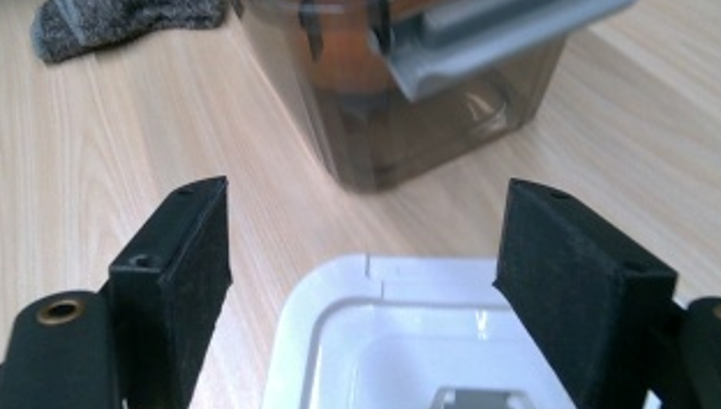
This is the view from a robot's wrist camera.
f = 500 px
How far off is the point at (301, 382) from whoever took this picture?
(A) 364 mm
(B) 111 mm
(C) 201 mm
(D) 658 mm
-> (C) 201 mm
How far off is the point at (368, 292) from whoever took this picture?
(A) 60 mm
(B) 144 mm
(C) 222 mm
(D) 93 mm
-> (C) 222 mm
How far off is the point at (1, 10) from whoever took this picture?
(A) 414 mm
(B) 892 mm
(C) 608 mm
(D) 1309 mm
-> (A) 414 mm
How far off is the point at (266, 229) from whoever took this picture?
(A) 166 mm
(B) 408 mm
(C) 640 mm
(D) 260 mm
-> (D) 260 mm
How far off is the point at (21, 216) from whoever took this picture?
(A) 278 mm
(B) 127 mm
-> (A) 278 mm
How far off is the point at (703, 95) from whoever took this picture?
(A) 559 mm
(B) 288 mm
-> (B) 288 mm
